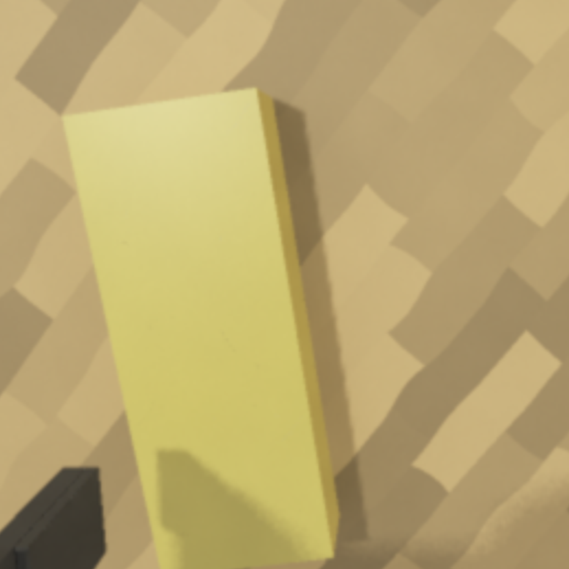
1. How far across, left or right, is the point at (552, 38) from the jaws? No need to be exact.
Right: 2 in.
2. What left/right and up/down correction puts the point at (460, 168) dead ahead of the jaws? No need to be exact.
Right: 1 in, then up: 3 in.
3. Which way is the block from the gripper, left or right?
Left.
